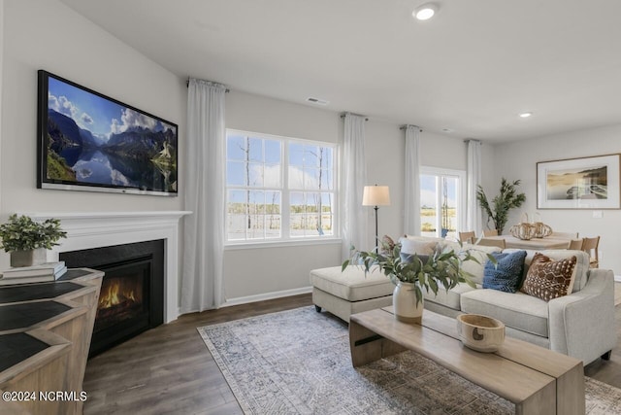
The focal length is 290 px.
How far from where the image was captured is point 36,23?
2102 millimetres

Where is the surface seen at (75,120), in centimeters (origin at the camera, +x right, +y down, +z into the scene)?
(-187, -70, 235)

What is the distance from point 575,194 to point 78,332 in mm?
7679

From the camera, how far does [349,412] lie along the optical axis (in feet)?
5.86

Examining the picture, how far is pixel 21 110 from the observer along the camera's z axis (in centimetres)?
202

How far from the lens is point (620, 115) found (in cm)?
476

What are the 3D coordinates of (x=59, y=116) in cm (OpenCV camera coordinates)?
(-190, -69, 223)

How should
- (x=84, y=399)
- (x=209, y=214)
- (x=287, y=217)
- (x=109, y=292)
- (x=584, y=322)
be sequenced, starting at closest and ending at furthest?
(x=84, y=399) < (x=584, y=322) < (x=109, y=292) < (x=209, y=214) < (x=287, y=217)

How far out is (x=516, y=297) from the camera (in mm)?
2568

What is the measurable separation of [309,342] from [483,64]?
132 inches

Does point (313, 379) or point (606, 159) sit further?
point (606, 159)

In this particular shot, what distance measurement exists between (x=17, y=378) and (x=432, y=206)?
6.35m

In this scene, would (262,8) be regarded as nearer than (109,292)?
Yes

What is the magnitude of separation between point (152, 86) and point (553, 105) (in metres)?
5.42

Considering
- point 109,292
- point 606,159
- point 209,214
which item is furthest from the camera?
point 606,159

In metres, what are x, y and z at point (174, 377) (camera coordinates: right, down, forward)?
(-1.01, 1.25, 2.18)

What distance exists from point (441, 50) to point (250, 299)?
3630 mm

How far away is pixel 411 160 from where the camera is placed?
550 centimetres

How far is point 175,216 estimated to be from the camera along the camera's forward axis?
10.8 ft

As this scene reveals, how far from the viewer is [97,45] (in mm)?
2566

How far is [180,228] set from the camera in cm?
356

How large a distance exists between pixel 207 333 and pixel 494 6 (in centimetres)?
375

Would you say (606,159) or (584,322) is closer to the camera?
(584,322)
